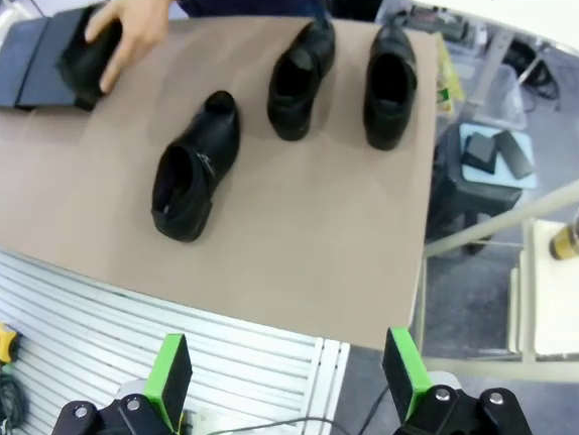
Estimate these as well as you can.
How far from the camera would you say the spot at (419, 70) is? Maybe 61.3cm.
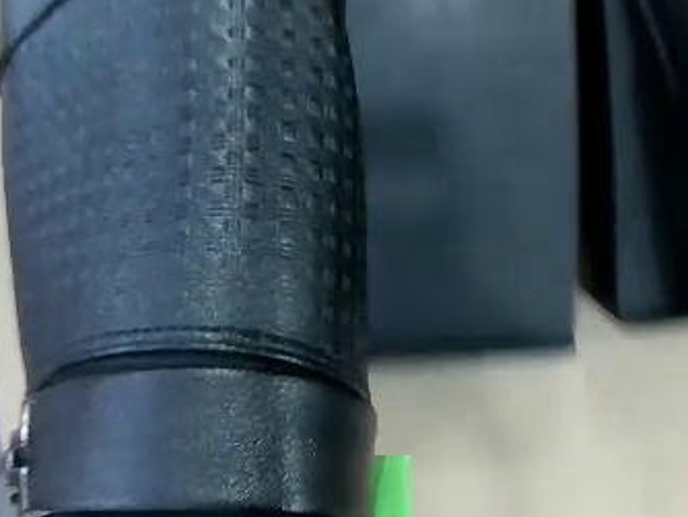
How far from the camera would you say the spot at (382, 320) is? Maybe 29.0cm.
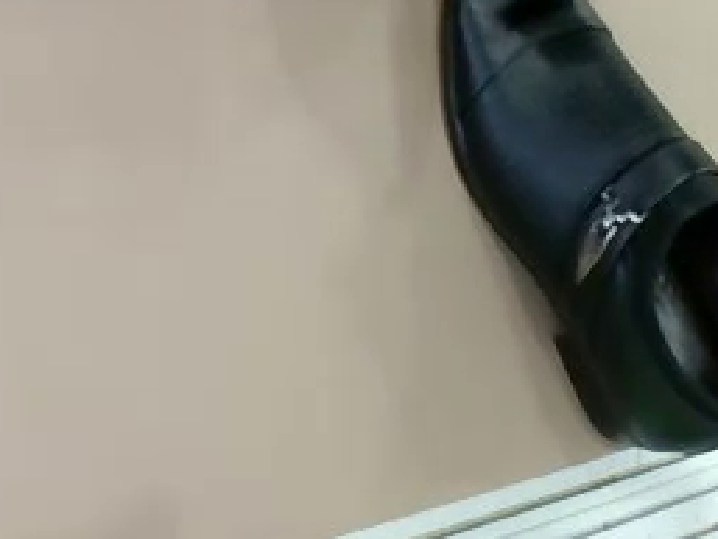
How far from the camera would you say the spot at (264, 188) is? Maybe 44.4cm.
